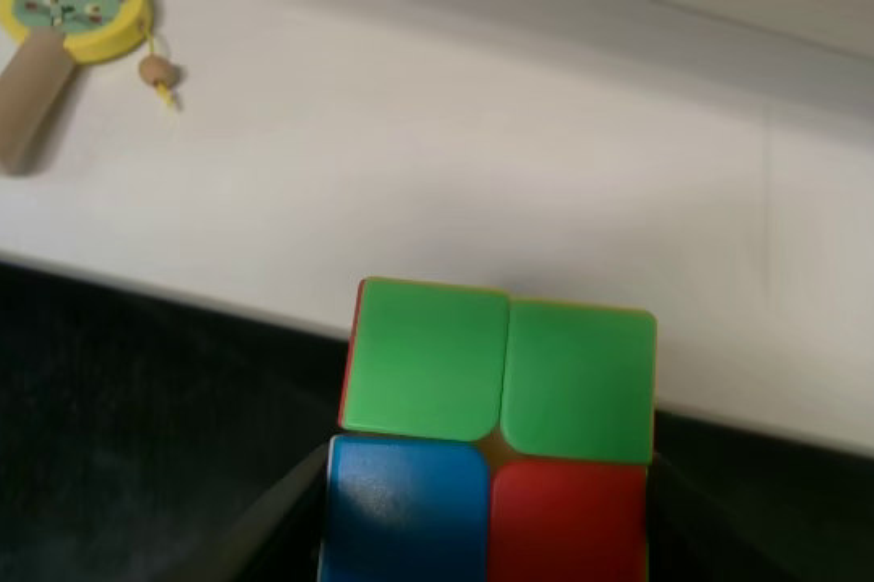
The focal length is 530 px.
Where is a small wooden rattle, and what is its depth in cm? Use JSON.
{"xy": [72, 33], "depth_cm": 19.9}
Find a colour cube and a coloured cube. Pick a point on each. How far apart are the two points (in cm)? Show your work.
Colour cube: pixel (487, 466), depth: about 8.8 cm
Coloured cube: pixel (581, 346), depth: about 9.2 cm
Gap in the image plane: about 2.5 cm
Depth gap = 9.2 - 8.8 = 0.4 cm
Straight-line distance = sqrt(gap in the image plane^2 + depth gap^2) = sqrt(2.5^2 + 0.4^2) = 2.5 cm
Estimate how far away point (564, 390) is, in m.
0.09
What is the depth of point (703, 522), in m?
0.08
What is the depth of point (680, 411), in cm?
18.9
